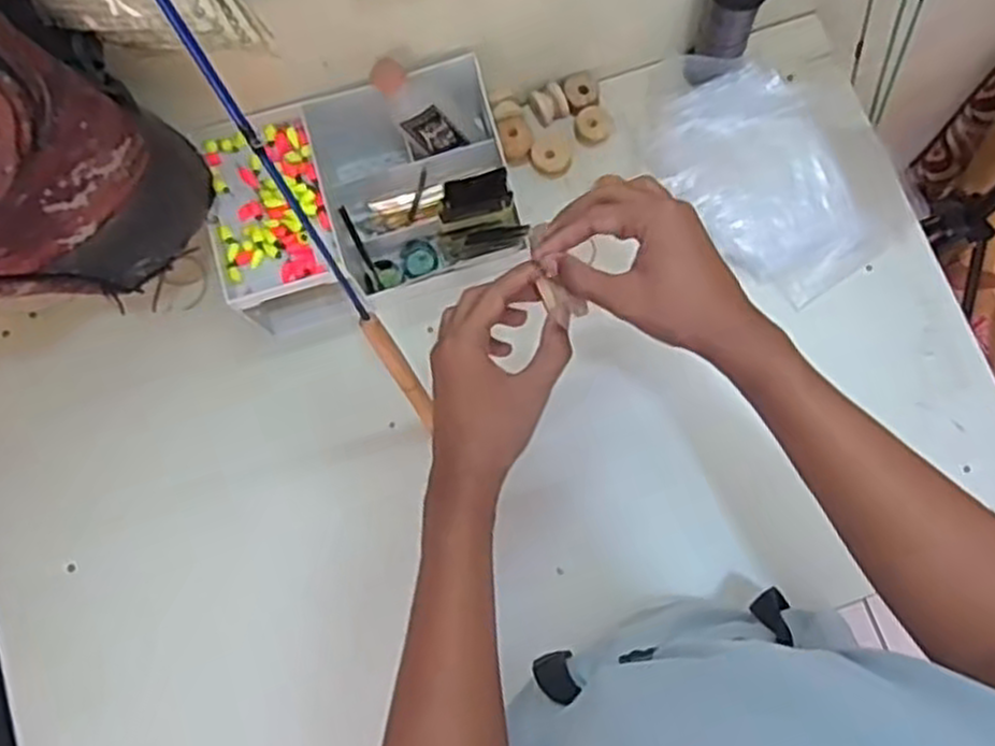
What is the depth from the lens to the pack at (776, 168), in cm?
71.5
